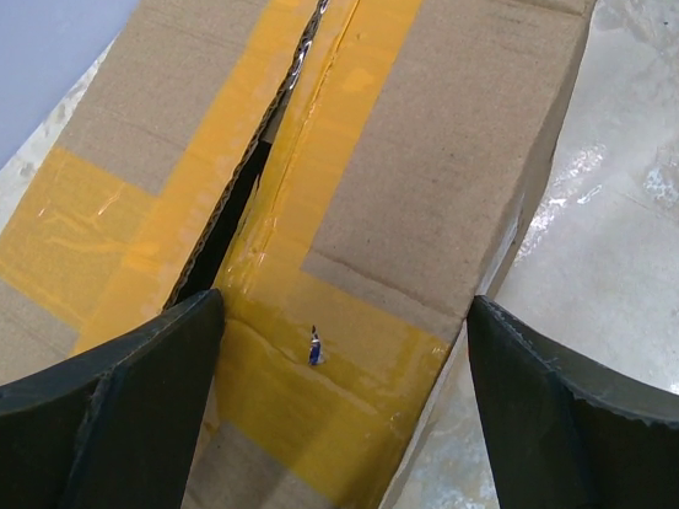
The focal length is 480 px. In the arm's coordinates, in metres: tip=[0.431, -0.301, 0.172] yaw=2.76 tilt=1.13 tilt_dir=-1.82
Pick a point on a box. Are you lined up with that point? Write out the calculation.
Box: pixel (402, 65)
Going straight down, the gripper lands at: (343, 305)
Error right in the image ≈ 0.024 m
Error up in the image ≈ 0.066 m
Image right, in the arm's axes = (cos(yaw), sin(yaw)) = (cos(2.76), sin(2.76)) = (-0.928, 0.372)
Image up, in the arm's axes = (-sin(yaw), cos(yaw)) = (-0.372, -0.928)
Move = error right × image right + error up × image up = 0.024 × (-0.928, 0.372) + 0.066 × (-0.372, -0.928) = (-0.047, -0.052) m
Target = tip + move = (0.431, -0.301) + (-0.047, -0.052) = (0.384, -0.353) m
Distance to move = √((-0.047)² + (-0.052)²) = 0.070 m
Lined up (within 0.02 m)? 0.070 ≥ 0.02, so no
